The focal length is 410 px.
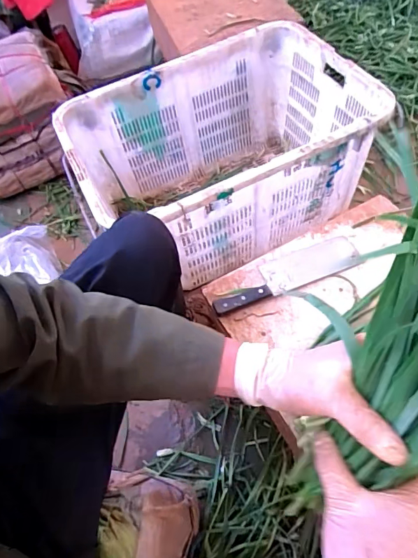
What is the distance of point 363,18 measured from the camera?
1628mm

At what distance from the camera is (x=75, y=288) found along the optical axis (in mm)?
422

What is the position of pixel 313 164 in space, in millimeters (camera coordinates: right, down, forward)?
(232, -254, 905)

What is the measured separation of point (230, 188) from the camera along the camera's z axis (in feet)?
2.645

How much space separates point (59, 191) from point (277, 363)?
1.267 meters

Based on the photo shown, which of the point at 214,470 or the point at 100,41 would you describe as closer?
the point at 214,470

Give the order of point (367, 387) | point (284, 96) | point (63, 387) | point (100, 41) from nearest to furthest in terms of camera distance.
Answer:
point (367, 387) < point (63, 387) < point (284, 96) < point (100, 41)

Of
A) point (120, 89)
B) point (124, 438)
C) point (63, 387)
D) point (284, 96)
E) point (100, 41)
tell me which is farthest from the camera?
point (100, 41)

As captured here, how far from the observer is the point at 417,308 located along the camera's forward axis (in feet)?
0.883

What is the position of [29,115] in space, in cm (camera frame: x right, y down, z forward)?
(-55.8, -50.8, 127.0)

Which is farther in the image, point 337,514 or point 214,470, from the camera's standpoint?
point 214,470

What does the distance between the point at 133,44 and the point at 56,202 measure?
69.3 cm

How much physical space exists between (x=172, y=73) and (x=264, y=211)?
47.3 cm

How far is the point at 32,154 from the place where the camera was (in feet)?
4.579

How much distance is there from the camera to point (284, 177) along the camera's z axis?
0.892m

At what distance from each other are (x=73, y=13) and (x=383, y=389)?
6.576ft

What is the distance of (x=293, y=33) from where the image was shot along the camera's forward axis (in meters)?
1.132

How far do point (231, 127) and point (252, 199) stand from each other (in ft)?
1.686

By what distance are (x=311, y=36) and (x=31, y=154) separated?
956mm

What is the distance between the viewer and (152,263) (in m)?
0.556

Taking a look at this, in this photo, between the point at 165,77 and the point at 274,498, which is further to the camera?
the point at 165,77

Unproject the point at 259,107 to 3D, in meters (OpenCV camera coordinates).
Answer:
(0.160, -0.543, 1.291)

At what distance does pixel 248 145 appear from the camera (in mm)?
1375
